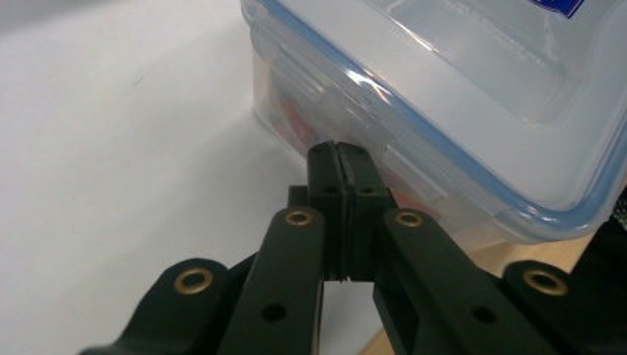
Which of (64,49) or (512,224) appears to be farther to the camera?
(64,49)

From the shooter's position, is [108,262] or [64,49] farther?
[64,49]

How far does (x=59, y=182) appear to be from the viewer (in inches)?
4.89

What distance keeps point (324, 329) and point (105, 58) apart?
158mm

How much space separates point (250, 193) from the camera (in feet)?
0.450

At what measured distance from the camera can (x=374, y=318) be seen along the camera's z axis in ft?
0.404

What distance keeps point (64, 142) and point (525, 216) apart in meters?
0.167

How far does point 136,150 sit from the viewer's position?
0.136m

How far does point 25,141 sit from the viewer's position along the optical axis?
0.423 ft

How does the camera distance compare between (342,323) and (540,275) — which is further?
(342,323)

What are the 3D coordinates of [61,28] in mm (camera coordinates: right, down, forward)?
(-124, -73, 156)

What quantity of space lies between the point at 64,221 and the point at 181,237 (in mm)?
43

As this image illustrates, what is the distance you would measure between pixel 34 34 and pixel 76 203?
93 millimetres

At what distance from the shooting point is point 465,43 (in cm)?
20.8

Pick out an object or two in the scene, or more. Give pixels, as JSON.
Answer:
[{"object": "box", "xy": [457, 95]}]

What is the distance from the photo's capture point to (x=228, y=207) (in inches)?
5.21

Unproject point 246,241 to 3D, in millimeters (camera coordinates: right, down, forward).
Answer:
(-27, 25, 128)

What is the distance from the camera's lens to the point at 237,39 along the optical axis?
0.573 feet
